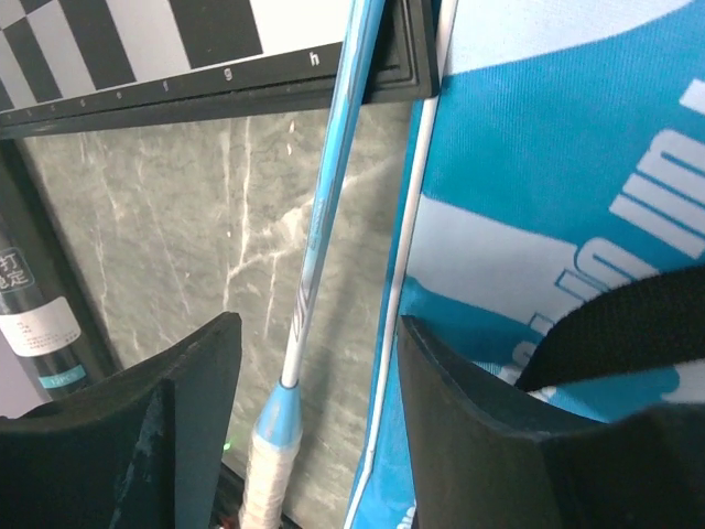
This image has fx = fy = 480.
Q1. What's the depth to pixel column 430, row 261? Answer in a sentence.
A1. I'd estimate 138 millimeters.

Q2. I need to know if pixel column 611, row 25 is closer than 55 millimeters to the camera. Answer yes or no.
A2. no

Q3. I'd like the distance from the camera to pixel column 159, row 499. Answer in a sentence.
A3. Pixel column 159, row 499 sits about 81 millimeters away.

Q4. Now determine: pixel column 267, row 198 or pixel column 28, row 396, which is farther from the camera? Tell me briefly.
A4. Farther: pixel column 28, row 396

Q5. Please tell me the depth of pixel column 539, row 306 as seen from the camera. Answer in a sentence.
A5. It's 126 millimeters away.

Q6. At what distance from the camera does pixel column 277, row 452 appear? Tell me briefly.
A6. 234 millimeters, roughly.

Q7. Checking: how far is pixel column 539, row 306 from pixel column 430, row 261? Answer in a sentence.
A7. They're about 31 millimeters apart.

